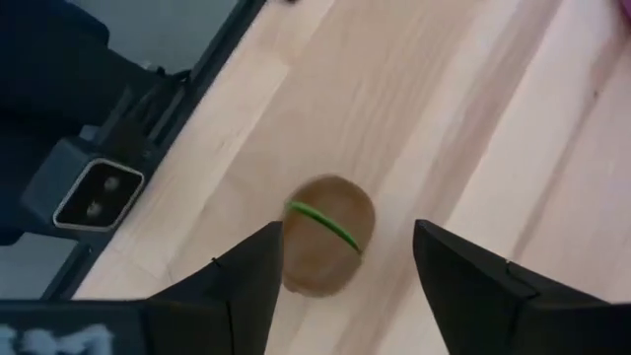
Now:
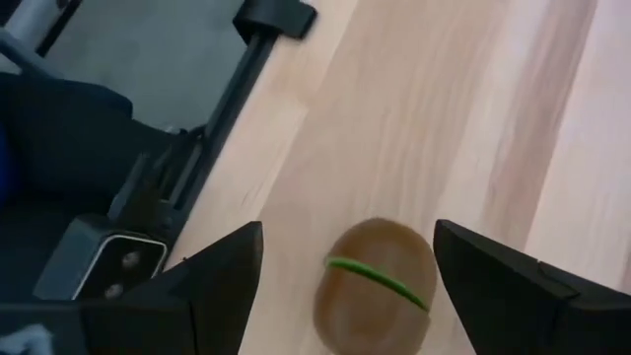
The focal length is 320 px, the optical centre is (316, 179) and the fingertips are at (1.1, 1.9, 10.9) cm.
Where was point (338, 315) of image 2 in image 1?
[290, 247]
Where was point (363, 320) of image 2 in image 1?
[309, 255]
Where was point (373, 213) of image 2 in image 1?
[331, 170]
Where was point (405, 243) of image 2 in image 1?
[354, 198]
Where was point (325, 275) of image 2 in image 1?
[285, 214]
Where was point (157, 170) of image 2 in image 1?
[142, 104]
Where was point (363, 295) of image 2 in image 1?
[313, 235]
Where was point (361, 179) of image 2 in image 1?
[327, 140]
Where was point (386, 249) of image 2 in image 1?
[338, 201]
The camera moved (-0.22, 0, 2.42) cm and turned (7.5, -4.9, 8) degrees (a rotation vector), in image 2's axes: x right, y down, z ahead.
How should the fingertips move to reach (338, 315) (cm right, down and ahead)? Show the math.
Match in image 1: (290, 247)
Lens distortion: small
Without the rotation = (290, 247) rotated by (-7.5, 4.9, -8) degrees = (330, 293)
Parallax in y = 293 - 315 = -22 px
Pixels from centre = 293 - 179 = 114 px
Depth = (focal length · move down - pixels from centre · move ahead) / parallax = (320 · 0 - 114 · 2.42) / (-22) = (0 - 275.88) / (-22) = -275.88 / (-22) = 12.5 cm
Right of the camera = (x - centre x) · depth / focal length = (338 - 316) · 12.5 / 320 = 0.9 cm
Down from the camera = (y - centre y) · depth / focal length = (315 - 179) · 12.5 / 320 = 5.3 cm
From the fingertips = (right, down, depth) - fingertips = (0.9, 5.3, 12.5) - (1.1, 1.9, 10.9) = (-0.2, 3.4, 1.6) cm
Between the fingers? no
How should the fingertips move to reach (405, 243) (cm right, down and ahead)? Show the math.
Match in image 1: (354, 198)
Lens distortion: small
Without the rotation = (354, 198) rotated by (-7.5, 4.9, -8) degrees = (388, 233)
Parallax in x = 388 - 405 = -17 px
Pixels from centre = 388 - 316 = 72 px
Depth = (focal length · move right - pixels from centre · move ahead) / parallax = (320 · (-0.22) - 72 · 2.42) / (-17) = (-70.4 - 174.24) / (-17) = -244.64 / (-17) = 14.4 cm
Right of the camera = (x - centre x) · depth / focal length = (405 - 316) · 14.4 / 320 = 4.0 cm
Down from the camera = (y - centre y) · depth / focal length = (243 - 179) · 14.4 / 320 = 2.9 cm
From the fingertips = (right, down, depth) - fingertips = (4.0, 2.9, 14.4) - (1.1, 1.9, 10.9) = (2.9, 1.0, 3.5) cm
Between the fingers? no
